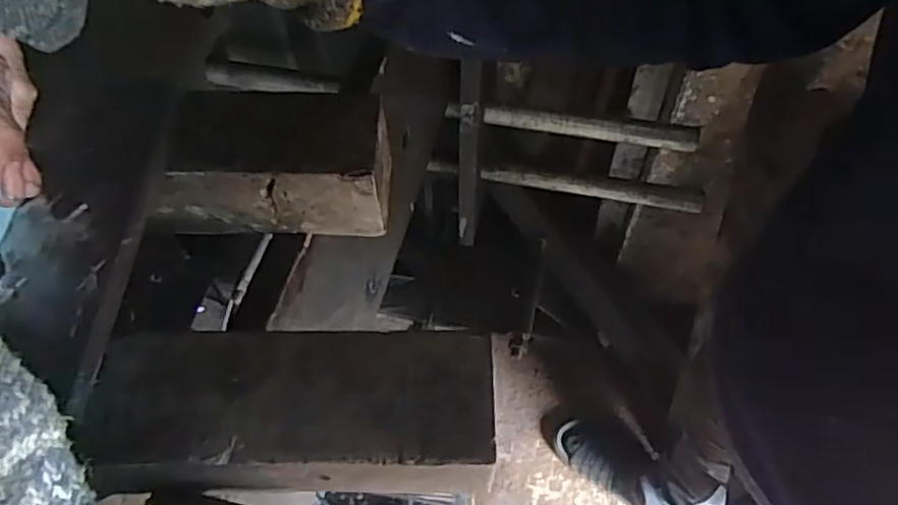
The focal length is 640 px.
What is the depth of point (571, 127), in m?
0.654
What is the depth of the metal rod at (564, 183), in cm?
74.6
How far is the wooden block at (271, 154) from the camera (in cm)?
30.5
